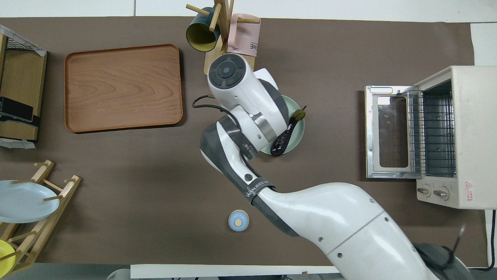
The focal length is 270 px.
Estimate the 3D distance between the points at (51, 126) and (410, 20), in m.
1.229
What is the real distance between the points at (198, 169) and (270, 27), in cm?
52.4
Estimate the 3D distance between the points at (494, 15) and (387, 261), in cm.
101.7
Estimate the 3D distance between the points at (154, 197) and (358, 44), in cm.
82.9
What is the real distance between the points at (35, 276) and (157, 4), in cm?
171.1
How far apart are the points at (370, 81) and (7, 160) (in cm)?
119.0
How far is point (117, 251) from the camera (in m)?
0.813
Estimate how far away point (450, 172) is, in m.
0.805
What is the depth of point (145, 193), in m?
0.837
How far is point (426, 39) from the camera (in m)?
0.885
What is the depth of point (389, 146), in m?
0.845
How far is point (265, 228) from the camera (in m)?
0.834
